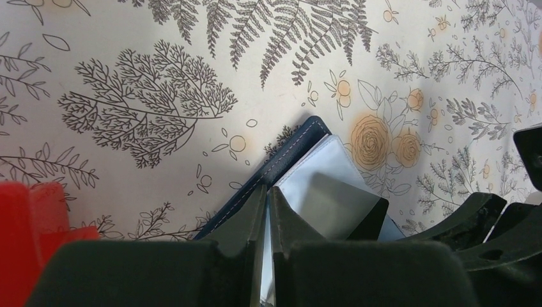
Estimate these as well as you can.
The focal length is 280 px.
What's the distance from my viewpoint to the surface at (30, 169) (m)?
Approx. 0.109m
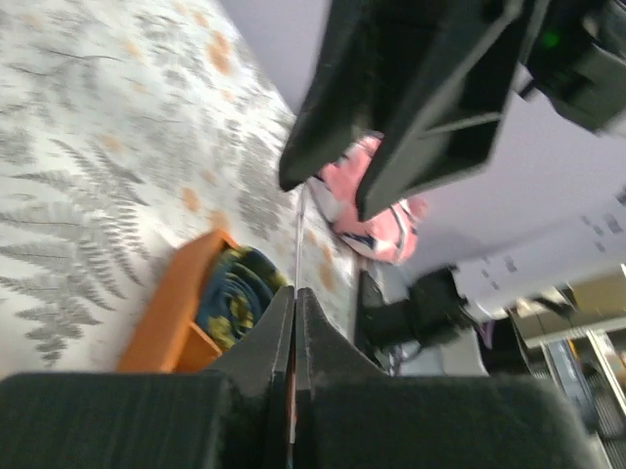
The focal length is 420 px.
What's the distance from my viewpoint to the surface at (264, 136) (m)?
Approx. 0.549m
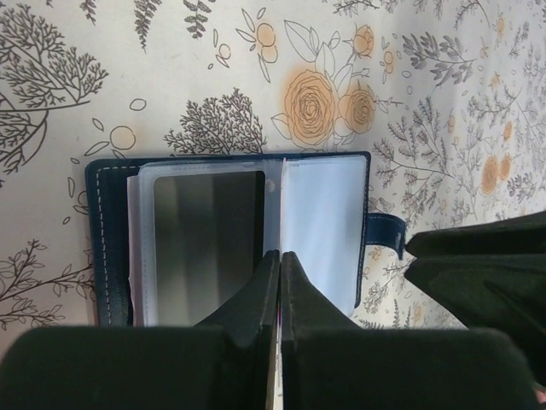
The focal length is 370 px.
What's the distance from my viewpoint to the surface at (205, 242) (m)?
Approx. 0.163m
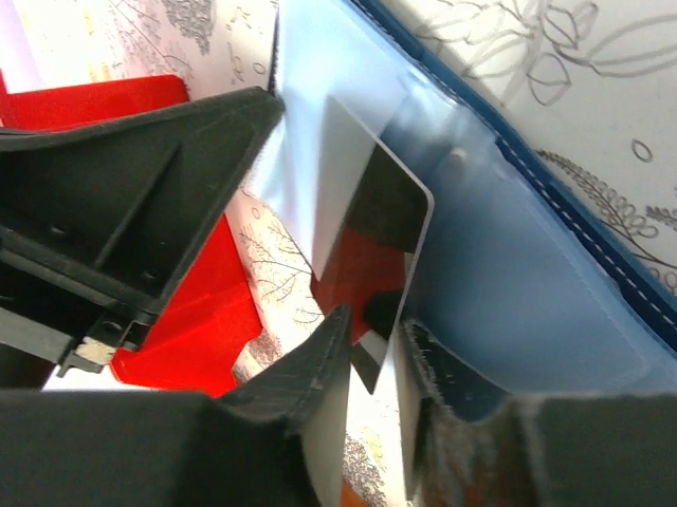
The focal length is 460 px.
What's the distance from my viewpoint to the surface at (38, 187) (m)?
Approx. 0.149m
